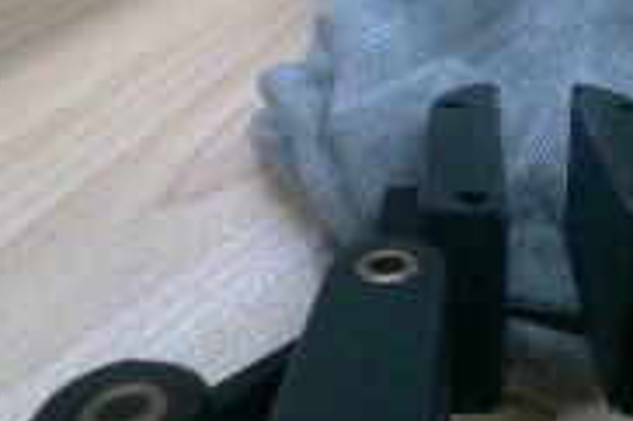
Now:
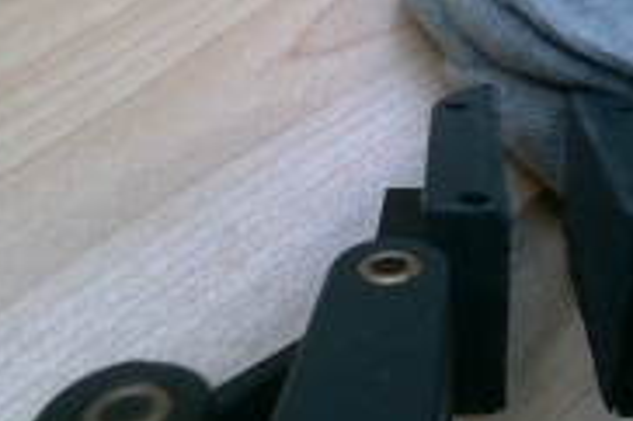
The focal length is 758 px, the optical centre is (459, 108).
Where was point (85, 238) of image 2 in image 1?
out of view
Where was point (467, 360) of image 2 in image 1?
on the gripper
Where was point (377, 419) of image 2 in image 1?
on the gripper
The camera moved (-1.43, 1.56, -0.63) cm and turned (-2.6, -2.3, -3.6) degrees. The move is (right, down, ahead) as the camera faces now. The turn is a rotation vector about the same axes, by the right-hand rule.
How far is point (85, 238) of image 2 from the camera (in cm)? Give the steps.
In image 1: out of view, so can't triangulate
Depth by eye ≈ 11.0 cm
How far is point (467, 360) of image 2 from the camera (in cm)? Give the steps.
In image 1: it moves with the camera, so can't triangulate
Depth by eye ≈ 7.7 cm
